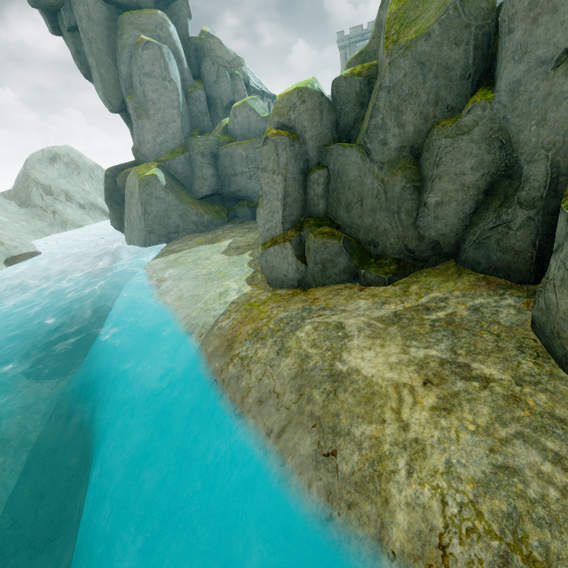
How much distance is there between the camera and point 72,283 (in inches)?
1016

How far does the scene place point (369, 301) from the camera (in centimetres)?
689

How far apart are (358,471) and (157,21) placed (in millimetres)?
32013

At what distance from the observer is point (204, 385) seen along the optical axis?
6859mm

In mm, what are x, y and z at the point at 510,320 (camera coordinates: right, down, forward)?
(4048, 658, 5070)

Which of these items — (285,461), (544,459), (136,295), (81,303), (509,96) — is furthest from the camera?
(81,303)

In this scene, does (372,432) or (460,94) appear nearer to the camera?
(372,432)

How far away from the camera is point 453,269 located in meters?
6.92

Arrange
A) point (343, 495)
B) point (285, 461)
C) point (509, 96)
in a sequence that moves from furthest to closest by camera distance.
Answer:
1. point (509, 96)
2. point (285, 461)
3. point (343, 495)

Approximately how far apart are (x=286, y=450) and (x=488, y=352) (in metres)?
3.66

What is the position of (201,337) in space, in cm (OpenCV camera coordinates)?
(-243, 159, 839)

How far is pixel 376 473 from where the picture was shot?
3773mm

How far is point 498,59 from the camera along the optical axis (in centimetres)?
546

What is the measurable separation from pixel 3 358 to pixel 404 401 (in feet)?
73.7

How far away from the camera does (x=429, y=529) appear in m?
3.27

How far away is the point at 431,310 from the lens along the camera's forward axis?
5.91 metres

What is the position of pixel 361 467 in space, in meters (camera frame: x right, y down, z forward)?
(1.07, 2.53, 3.92)

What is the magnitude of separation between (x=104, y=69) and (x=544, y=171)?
3049 centimetres

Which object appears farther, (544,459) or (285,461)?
(285,461)

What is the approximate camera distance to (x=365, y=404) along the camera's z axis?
4.43 m

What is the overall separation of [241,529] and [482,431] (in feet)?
12.9

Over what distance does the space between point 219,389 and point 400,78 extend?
8.27m

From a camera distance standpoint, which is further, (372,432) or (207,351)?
(207,351)
